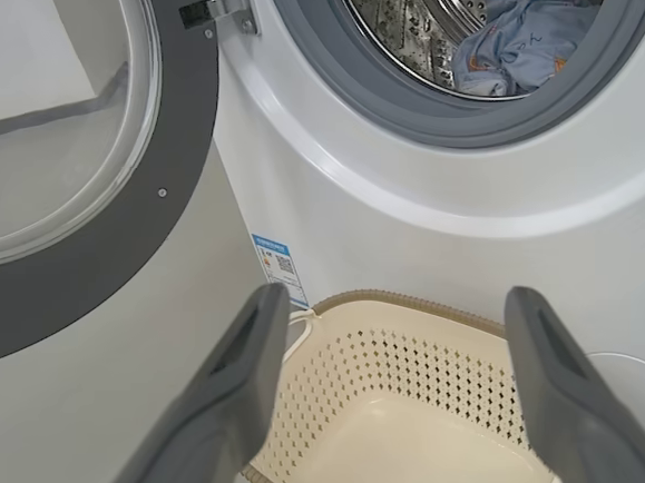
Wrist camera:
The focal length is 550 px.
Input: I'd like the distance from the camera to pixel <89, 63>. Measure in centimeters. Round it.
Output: I'd estimate 43 cm.
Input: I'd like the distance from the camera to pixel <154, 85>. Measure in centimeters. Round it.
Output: I'd estimate 46 cm.
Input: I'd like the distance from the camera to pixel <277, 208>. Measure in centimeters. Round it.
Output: I'd estimate 63 cm.
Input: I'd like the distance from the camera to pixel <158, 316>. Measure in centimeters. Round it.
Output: I'd estimate 80 cm.
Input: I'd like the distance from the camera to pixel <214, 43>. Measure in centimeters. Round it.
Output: I'd estimate 49 cm.
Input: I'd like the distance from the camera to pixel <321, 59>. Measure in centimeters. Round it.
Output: I'd estimate 47 cm.
